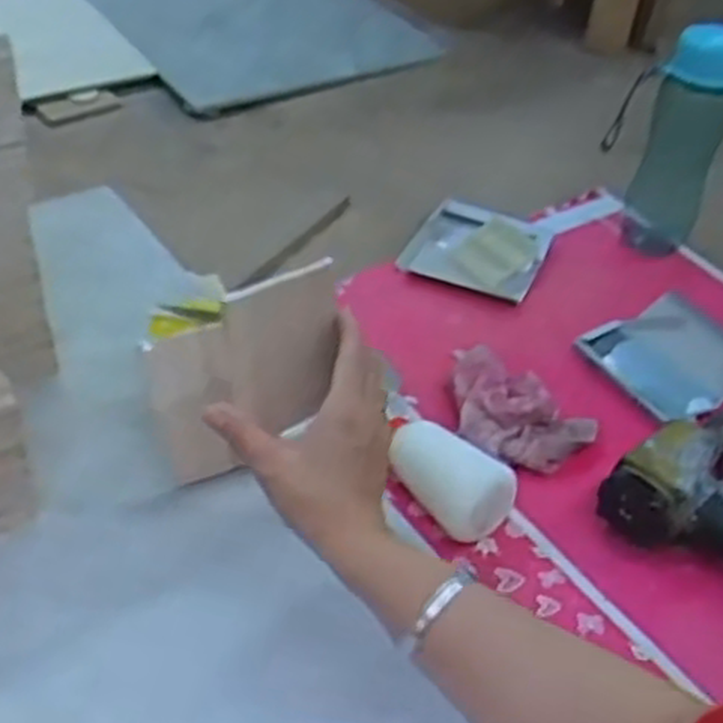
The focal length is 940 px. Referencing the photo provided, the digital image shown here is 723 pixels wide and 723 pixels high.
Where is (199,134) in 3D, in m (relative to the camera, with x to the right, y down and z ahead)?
(-0.196, -0.275, 1.141)

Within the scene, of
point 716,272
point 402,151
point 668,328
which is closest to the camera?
point 668,328

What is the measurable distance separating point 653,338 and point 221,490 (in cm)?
44.1

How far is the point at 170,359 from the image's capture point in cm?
70.7

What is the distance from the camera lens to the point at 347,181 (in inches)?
43.68

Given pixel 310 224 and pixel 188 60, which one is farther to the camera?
pixel 188 60

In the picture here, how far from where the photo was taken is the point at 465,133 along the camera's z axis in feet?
4.106

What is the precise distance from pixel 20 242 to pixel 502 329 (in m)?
0.453

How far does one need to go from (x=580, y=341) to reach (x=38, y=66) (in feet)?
2.714

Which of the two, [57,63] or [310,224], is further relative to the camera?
[57,63]

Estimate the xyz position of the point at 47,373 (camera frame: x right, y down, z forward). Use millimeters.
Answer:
(-255, 10, 770)

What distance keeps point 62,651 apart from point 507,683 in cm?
28.8

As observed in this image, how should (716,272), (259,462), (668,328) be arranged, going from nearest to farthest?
(259,462) < (668,328) < (716,272)

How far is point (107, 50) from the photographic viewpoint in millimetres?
1266

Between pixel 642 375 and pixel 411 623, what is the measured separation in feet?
1.376

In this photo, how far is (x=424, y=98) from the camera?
1.252 m

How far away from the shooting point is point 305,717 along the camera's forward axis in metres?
0.581

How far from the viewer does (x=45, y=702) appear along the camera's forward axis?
57.8cm

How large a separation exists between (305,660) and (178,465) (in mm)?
187

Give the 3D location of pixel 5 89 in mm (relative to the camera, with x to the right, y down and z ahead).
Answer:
(-235, -179, 626)

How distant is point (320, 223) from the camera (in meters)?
1.030

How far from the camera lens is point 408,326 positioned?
0.909 metres

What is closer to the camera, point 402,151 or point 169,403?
point 169,403
